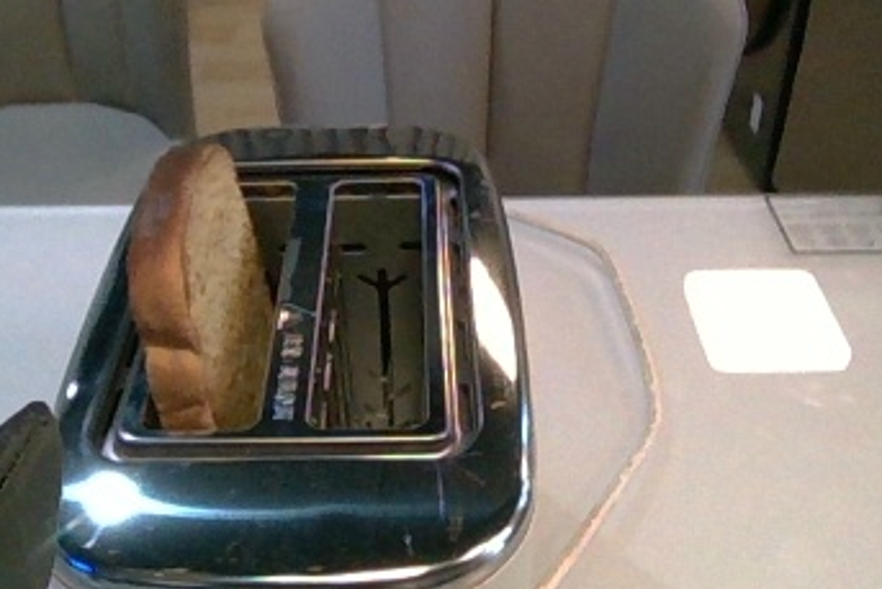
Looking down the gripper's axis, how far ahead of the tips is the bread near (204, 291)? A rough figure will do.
8 in from the fingertips.

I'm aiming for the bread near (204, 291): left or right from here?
The answer is left.

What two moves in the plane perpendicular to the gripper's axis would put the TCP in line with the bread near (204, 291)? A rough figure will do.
Shift 3 in to the left and 5 in down.

